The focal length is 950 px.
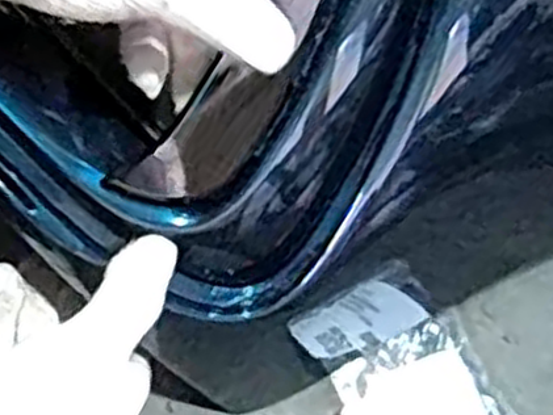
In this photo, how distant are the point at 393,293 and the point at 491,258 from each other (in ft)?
0.251

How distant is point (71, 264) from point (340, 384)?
0.197 meters

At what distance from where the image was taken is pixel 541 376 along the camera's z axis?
59.8cm

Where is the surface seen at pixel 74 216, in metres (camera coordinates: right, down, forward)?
(-0.096, 0.004, 0.443)

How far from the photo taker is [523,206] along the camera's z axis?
2.093ft

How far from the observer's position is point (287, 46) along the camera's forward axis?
15.60 inches

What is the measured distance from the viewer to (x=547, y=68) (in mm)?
620

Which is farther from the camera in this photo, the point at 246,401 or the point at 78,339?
the point at 246,401

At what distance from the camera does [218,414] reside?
571mm

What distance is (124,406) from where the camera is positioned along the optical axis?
456 millimetres

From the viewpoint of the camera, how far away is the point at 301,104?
0.459m

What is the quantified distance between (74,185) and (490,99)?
11.63 inches

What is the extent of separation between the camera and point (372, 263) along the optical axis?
59.7 cm

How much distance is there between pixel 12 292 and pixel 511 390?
0.305m

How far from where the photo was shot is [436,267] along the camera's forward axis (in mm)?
617

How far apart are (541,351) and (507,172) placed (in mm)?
115

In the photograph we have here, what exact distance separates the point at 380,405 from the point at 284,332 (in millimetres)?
71

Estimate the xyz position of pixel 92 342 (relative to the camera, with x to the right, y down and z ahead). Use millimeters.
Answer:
(-86, 63, 435)

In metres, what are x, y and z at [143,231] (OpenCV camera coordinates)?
(-0.063, 0.012, 0.447)
